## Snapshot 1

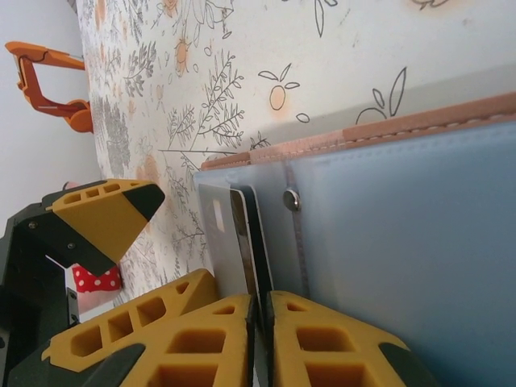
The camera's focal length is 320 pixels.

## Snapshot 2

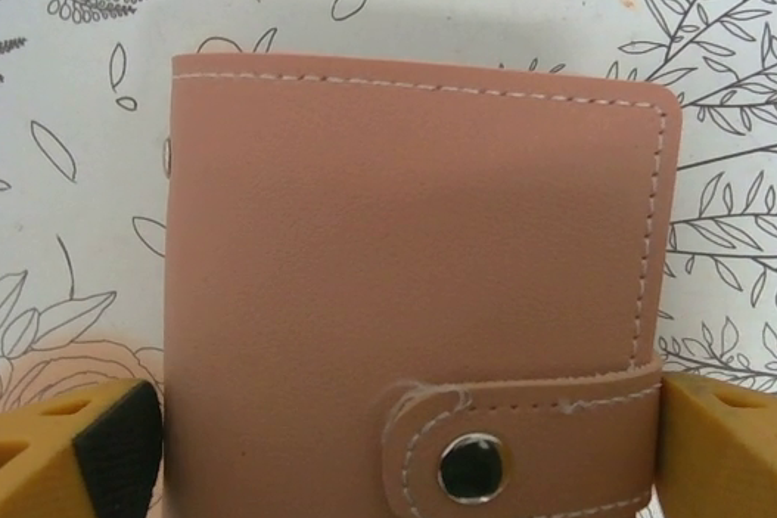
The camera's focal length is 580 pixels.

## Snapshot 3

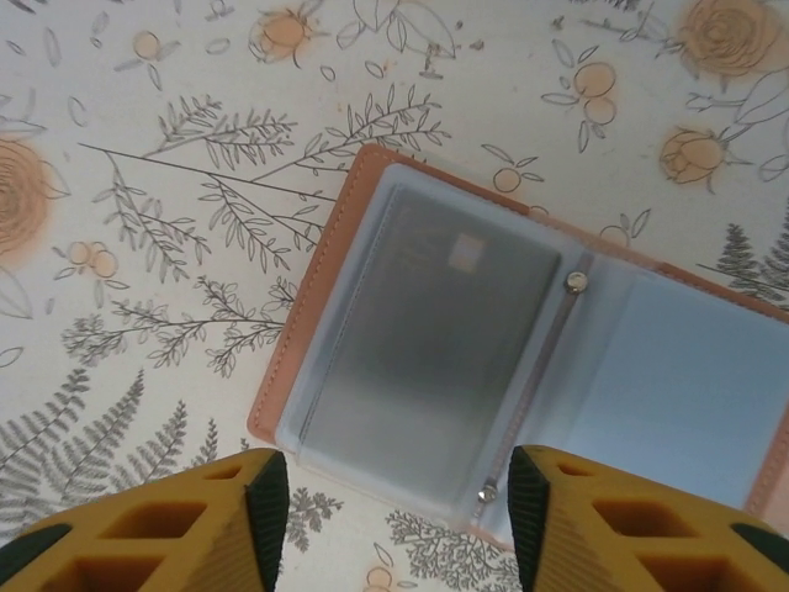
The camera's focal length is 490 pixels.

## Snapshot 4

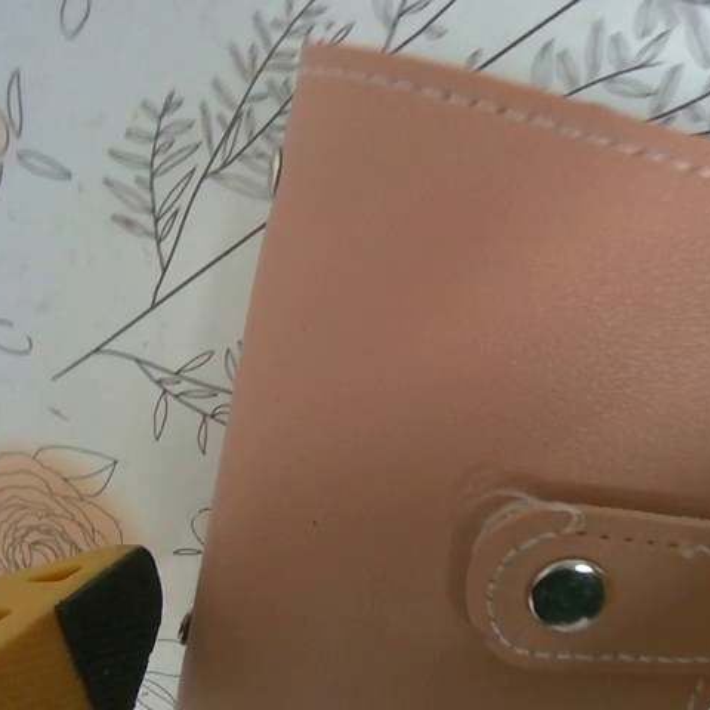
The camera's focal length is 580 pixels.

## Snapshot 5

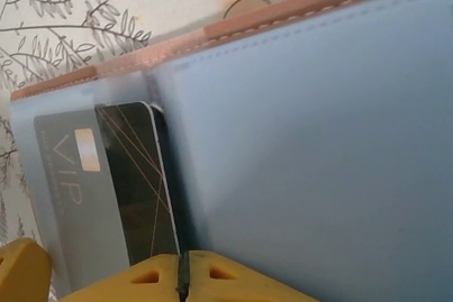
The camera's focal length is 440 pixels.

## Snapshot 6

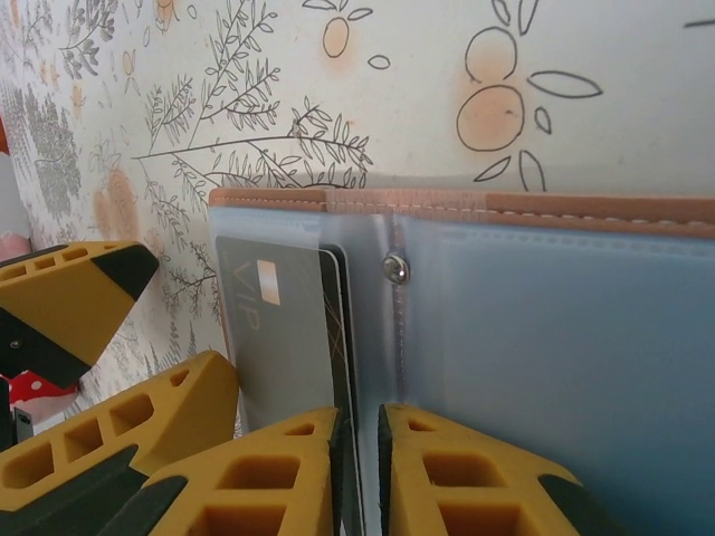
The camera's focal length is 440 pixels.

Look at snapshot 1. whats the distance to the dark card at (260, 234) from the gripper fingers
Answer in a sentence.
The straight-line distance between the gripper tips and the dark card at (260, 234) is 22 millimetres.

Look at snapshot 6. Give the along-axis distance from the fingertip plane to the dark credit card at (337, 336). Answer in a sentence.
The fingertips would come level with the dark credit card at (337, 336) after a forward move of 12 millimetres.

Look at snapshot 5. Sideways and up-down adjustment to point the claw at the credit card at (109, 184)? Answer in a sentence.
Aligning the claw with the credit card at (109, 184) in the gripper's frame takes 18 millimetres left and 9 millimetres up.

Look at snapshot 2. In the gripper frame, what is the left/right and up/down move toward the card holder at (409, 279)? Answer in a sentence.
For the TCP to aim directly at the card holder at (409, 279), the required in-plane correction is 1 millimetre right and 32 millimetres up.

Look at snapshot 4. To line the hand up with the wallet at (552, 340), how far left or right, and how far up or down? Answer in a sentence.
To line the gripper up with the wallet at (552, 340), it should move 13 millimetres right and 44 millimetres up.

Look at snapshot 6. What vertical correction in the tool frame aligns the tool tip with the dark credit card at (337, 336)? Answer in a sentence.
Looking through the wrist camera, the vertical separation between the gripper's forward line and the dark credit card at (337, 336) is 15 millimetres up.

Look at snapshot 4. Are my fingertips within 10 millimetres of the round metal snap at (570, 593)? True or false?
False.

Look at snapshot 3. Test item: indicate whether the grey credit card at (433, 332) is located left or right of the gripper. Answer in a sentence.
Horizontally, the grey credit card at (433, 332) is offset from the gripper to the right.

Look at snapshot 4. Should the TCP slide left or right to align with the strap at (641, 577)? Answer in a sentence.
Relative to the gripper, the strap at (641, 577) is on the right.

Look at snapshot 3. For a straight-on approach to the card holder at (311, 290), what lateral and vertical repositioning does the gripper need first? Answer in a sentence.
Lining up the fingers on the card holder at (311, 290) means moving them 28 millimetres left and 3 millimetres up.

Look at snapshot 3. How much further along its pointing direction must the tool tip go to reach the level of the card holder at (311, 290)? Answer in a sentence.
Looking down the gripper's axis, the fingertips are behind the card holder at (311, 290) by 75 millimetres.

